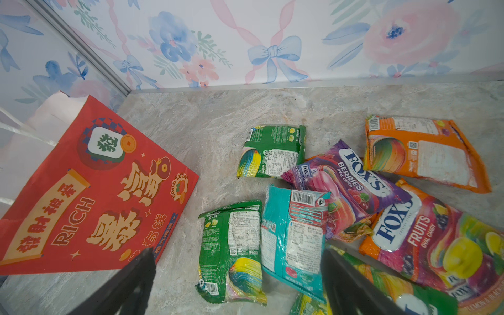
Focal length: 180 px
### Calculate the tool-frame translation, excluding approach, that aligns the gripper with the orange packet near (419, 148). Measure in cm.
30.1 centimeters to the right / 3.0 centimeters down

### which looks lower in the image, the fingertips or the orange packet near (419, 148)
the fingertips

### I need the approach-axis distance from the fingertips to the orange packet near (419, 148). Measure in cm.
20.1 centimeters

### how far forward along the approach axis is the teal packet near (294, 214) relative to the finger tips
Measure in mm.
147 millimeters

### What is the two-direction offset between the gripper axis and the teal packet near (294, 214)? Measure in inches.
3.6 inches to the right / 4.4 inches down

